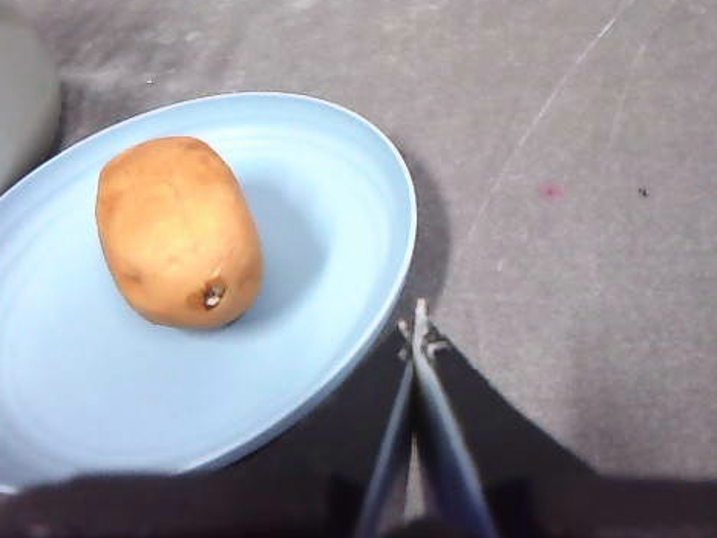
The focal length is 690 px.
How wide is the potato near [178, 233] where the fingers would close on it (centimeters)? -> The real-world width of the potato near [178, 233] is close to 5.1 cm.
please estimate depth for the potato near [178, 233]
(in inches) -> In camera coordinates, the potato near [178, 233] has a depth of 9.2 in.
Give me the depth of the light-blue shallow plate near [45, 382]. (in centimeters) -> Relative to the camera, the light-blue shallow plate near [45, 382] sits at a depth of 26.3 cm.
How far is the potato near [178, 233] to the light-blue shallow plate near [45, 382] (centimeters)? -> The straight-line distance between the potato near [178, 233] and the light-blue shallow plate near [45, 382] is 8.9 cm.
